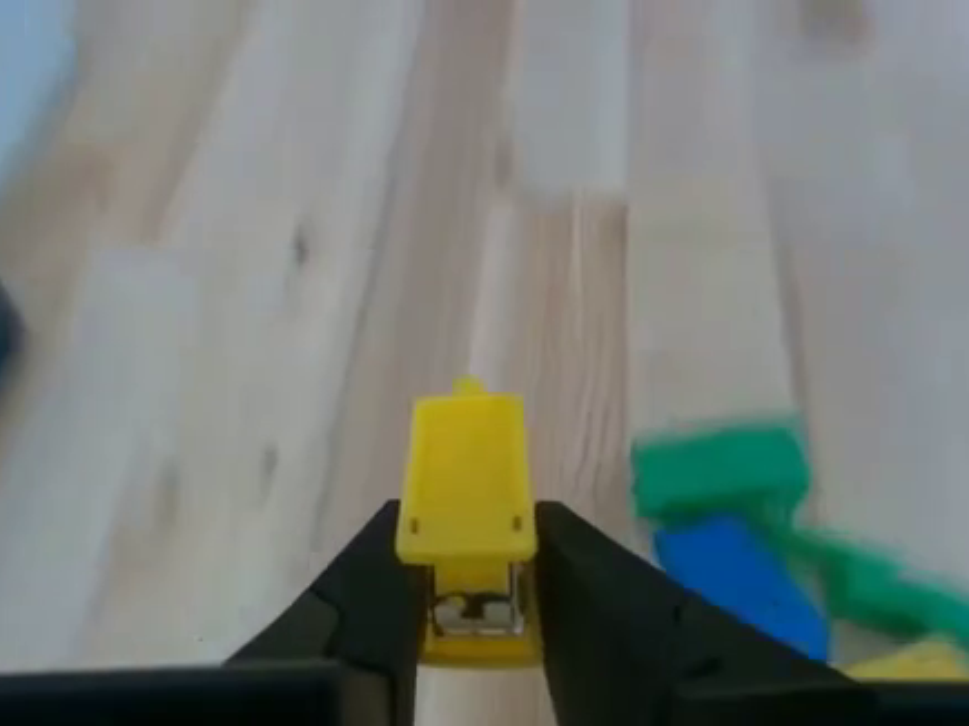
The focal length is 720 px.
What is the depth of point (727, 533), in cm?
15.8
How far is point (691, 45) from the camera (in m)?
0.26
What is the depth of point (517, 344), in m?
0.21
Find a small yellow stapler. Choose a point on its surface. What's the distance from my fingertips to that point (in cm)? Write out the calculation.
Where the fingertips would meet: pixel (488, 533), depth ≈ 11.0 cm
Small yellow stapler: pixel (468, 517), depth ≈ 9.0 cm
Ahead = object depth − fingertip depth = 9.0 − 11.0 = -2.0 cm
Right of the fingertips ≈ -0.4 cm
Down from the fingertips ≈ -0.5 cm
Straight-line distance = √(ahead² + right² + down²) = √((-2.0)² + (-0.4)² + (-0.5)²) = 2.1 cm
